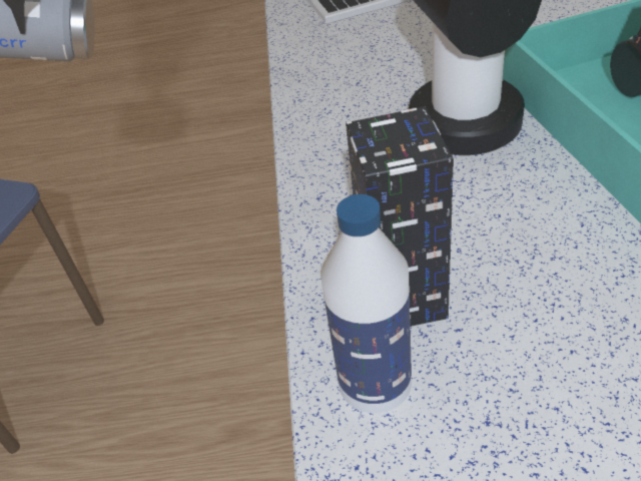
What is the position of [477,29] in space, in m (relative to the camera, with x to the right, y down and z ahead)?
(0.166, -0.224, 0.714)

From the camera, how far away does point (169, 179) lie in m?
2.18

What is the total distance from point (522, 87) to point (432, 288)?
1.267 feet

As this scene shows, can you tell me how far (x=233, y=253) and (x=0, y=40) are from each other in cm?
130.5

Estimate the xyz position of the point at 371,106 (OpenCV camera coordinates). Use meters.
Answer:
(0.070, -0.185, 0.924)

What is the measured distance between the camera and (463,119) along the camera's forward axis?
0.82m

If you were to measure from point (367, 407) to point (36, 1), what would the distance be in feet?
1.56

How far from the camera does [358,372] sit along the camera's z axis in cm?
54.5

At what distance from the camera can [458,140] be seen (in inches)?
31.73

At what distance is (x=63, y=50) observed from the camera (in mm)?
631

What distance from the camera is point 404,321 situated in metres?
0.52

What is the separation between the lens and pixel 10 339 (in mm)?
1759

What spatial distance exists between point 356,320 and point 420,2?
43.2 centimetres

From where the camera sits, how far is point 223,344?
1.67 metres

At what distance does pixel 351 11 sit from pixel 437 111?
365mm

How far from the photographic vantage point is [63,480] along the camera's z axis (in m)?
1.45

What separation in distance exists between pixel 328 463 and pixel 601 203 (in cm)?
41.7

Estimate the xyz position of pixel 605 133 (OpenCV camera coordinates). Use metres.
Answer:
(0.305, -0.114, 0.725)
